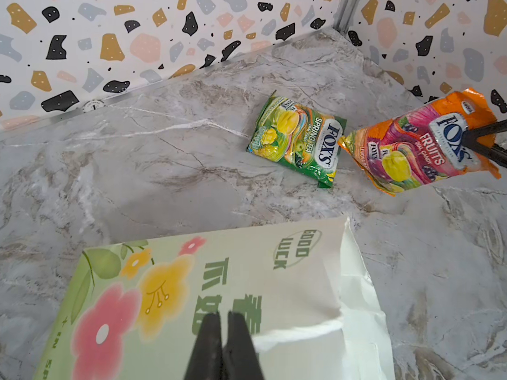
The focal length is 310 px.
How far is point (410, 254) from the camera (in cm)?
44.0
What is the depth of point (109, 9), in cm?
49.5
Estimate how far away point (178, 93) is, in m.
0.592
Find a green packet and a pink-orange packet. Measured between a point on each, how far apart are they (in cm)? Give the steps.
Green packet: pixel (295, 144), depth: about 49.6 cm
Pink-orange packet: pixel (411, 147), depth: about 39.0 cm
Offset in the image plane: about 12.3 cm
Depth offset = 49.6 - 39.0 = 10.6 cm
Total distance = sqrt(offset in the image plane^2 + depth offset^2) = sqrt(12.3^2 + 10.6^2) = 16.2 cm
